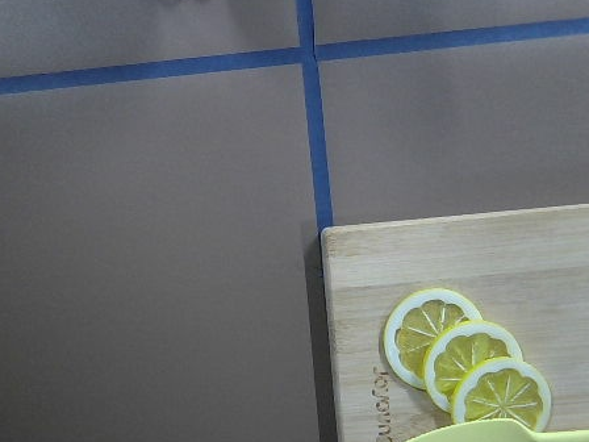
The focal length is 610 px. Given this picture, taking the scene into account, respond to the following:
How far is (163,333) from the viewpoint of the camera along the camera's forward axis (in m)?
0.373

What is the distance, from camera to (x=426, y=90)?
1.250 feet

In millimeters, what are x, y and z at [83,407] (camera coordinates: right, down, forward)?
(-131, 115, 370)

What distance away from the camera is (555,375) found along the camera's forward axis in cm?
36.7

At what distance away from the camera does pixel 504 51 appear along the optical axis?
1.257 ft

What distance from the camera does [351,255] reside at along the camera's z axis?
0.363 metres

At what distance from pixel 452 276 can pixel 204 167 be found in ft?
0.534

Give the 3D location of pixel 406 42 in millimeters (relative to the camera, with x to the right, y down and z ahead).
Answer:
(68, -109, 381)

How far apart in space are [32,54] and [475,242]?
0.957 ft

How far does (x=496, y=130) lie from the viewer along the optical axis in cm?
38.2

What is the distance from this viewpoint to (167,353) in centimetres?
37.3

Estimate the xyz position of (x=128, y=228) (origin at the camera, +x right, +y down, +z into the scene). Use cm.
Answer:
(-10.3, 0.4, 37.3)

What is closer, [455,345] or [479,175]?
[455,345]

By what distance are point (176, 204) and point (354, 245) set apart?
11.1 cm

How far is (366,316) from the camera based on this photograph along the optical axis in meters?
0.363

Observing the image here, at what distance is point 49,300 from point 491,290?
0.877ft

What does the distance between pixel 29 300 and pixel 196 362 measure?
110 mm

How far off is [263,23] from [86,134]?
0.129 metres

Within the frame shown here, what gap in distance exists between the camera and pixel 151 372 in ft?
1.221
